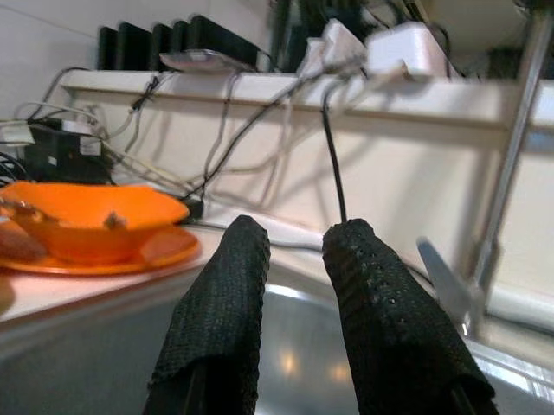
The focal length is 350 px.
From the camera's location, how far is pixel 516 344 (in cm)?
31.9

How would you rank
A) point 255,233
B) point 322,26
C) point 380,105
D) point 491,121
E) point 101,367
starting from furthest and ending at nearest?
1. point 322,26
2. point 380,105
3. point 491,121
4. point 101,367
5. point 255,233

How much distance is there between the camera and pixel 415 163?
40.4cm

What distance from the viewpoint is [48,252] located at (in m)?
0.351

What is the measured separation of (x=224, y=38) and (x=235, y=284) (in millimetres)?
694

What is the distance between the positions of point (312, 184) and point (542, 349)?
0.992ft

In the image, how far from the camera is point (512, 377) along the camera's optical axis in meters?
0.283

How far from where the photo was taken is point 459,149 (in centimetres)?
37.5

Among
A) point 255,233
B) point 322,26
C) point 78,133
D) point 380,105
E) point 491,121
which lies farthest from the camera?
point 78,133

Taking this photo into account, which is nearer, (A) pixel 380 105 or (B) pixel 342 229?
(B) pixel 342 229

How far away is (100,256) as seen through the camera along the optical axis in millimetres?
344

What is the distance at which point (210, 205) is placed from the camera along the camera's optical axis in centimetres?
57.9

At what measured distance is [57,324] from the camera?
0.849 feet

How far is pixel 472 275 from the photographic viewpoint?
0.323 meters

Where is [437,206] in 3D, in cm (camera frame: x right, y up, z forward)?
(18.7, -0.1, 39.5)

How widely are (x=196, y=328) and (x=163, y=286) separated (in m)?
0.304

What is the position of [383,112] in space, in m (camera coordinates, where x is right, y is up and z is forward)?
(0.128, 0.107, 0.401)

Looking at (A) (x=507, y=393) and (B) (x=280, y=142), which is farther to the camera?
(B) (x=280, y=142)

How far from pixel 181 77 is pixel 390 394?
23.63 inches

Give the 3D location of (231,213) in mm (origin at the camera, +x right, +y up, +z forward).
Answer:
(-68, -14, 555)

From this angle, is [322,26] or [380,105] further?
[322,26]

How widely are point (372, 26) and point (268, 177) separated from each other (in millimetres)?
254

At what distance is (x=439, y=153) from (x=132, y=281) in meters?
0.354
